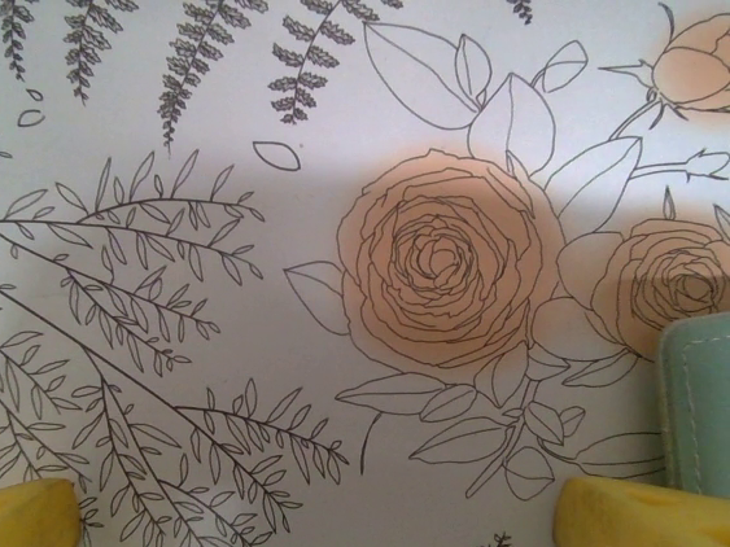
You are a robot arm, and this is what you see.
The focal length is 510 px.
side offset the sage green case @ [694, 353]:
Right by 2.3 in
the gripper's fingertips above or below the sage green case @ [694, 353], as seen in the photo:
Below
